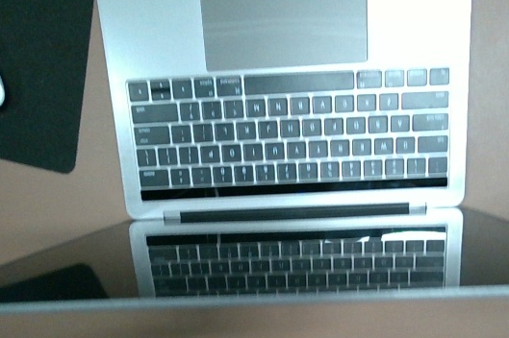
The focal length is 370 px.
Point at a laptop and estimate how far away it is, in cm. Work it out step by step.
Position in the image: (265, 103)
Edge pixels: (113, 106), (467, 106)
Size in the image = 467 − 113 = 354 px
Real size ≈ 30.4 cm
Depth = focal length × real size ÷ size in the image = 370 × 30.4 ÷ 354 = 31.8 cm
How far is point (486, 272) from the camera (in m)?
0.224
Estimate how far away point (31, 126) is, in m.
0.329
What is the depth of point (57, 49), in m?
0.316
